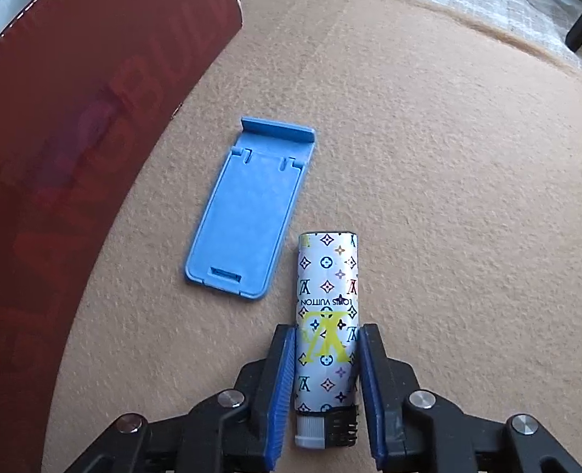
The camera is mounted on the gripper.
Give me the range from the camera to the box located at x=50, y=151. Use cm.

10.0

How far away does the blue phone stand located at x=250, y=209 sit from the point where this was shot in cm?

13.8

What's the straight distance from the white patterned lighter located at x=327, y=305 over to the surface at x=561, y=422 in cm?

12.6

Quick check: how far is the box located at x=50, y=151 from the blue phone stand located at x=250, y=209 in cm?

8.5

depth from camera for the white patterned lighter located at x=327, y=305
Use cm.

11.7

